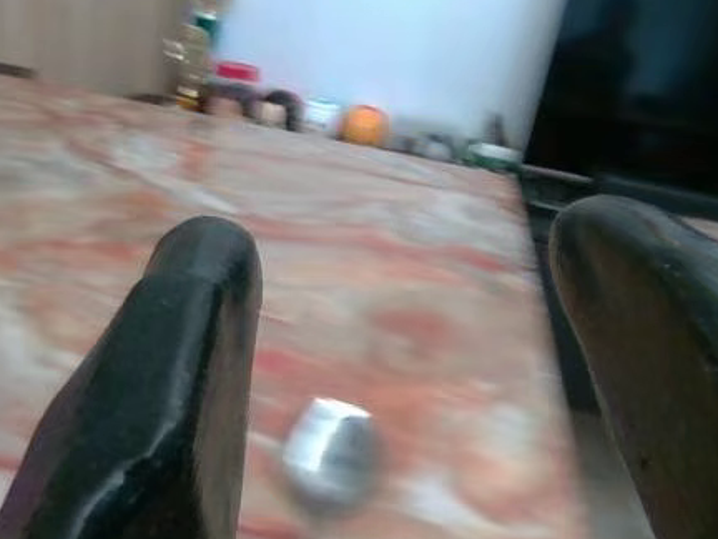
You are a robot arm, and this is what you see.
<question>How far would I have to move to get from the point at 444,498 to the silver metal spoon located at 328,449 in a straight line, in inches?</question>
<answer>2.2 in.</answer>
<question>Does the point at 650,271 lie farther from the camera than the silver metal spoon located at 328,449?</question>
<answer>No.</answer>
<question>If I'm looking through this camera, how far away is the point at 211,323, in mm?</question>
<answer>68 mm.</answer>
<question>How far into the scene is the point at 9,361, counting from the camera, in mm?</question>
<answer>328 mm.</answer>
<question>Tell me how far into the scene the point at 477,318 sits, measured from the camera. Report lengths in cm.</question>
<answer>47.5 cm.</answer>
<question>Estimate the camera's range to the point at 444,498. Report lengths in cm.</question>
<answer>29.7 cm.</answer>
